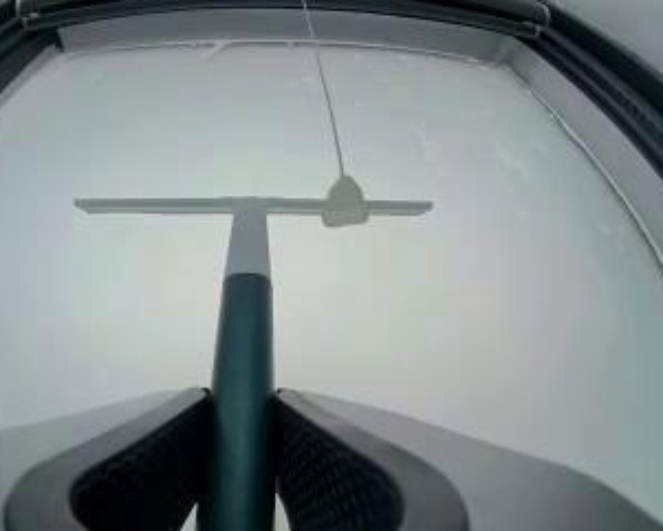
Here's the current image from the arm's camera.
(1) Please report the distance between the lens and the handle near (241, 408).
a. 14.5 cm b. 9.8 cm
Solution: b
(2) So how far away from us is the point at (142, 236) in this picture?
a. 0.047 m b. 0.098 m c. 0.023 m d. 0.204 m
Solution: d
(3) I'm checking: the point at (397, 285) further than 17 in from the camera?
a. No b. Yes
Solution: a
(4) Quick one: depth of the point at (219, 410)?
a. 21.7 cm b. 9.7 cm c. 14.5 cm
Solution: b
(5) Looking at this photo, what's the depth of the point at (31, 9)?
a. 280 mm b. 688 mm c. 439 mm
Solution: a
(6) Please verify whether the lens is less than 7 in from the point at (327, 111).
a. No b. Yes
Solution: a
